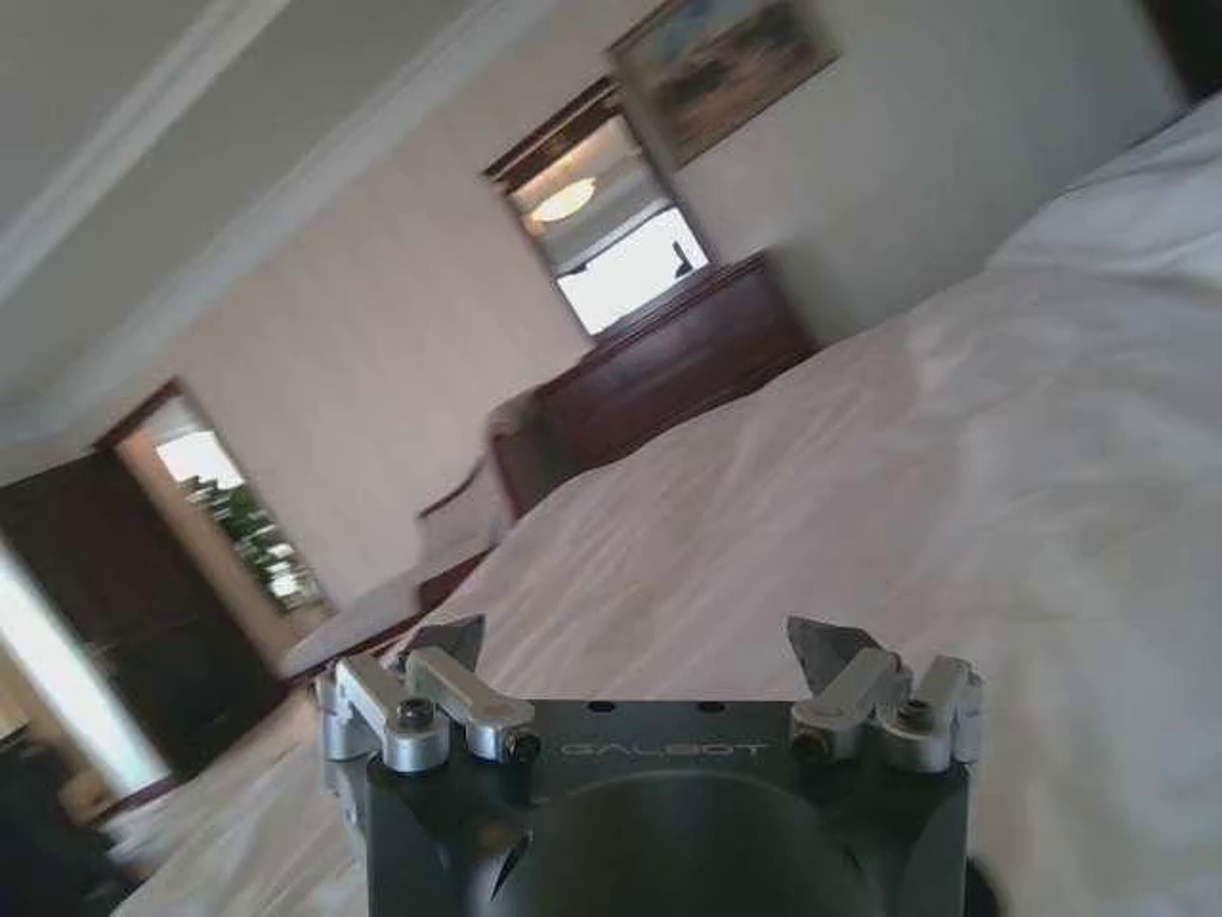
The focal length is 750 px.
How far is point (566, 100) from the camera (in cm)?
333.8
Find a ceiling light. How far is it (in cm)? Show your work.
Pixel: (575, 195)
Endpoints: (536, 221), (594, 184)
Apparent size = sqrt((594 - 536)^2 + (221 - 184)^2) = 69 px
Actual size ≈ 31.9 cm
Distance from the camera = focal length * actual size / apparent size = 750 * 31.9 / 69 = 346.7 cm
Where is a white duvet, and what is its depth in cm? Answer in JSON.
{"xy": [982, 482], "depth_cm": 55.9}
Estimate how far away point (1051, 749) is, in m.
0.306
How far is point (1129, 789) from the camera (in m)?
0.269
